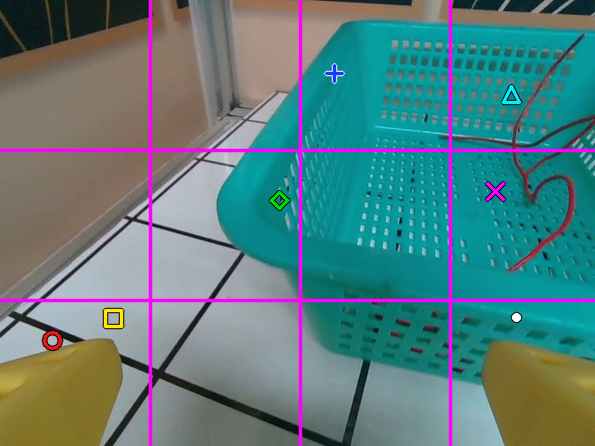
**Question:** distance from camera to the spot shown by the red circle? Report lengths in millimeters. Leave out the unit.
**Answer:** 205

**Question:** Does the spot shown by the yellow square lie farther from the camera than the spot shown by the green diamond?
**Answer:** yes

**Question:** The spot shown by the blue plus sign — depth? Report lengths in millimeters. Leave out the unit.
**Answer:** 265

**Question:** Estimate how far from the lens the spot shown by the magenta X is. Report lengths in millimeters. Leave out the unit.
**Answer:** 311

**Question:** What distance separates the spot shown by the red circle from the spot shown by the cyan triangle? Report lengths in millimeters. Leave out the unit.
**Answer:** 427

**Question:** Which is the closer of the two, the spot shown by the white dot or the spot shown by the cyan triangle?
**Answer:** spot shown by the white dot

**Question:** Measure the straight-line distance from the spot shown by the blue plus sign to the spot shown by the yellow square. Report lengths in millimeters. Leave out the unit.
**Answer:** 219

